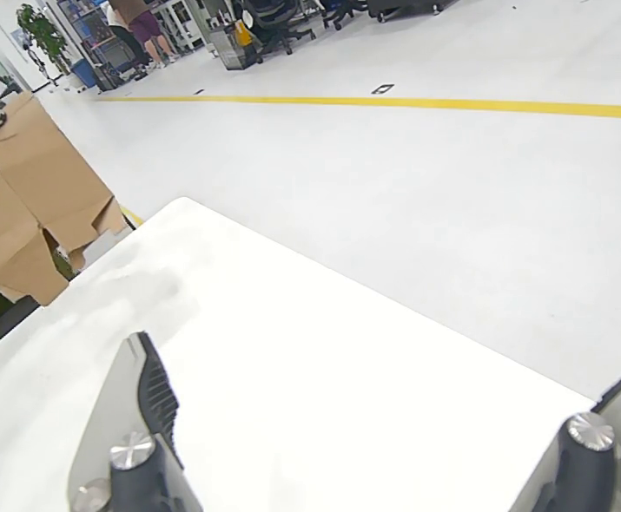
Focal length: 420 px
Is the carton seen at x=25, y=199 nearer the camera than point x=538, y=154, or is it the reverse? The carton seen at x=25, y=199
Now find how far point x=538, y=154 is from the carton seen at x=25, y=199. About 5.1 feet
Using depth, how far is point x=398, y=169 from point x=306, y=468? About 5.3 feet
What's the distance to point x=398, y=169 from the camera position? About 5.9 feet
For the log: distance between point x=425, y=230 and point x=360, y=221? About 0.9 feet
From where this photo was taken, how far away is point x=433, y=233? About 4.6 feet
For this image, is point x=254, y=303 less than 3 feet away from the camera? Yes
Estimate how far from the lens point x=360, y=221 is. About 5.3 feet
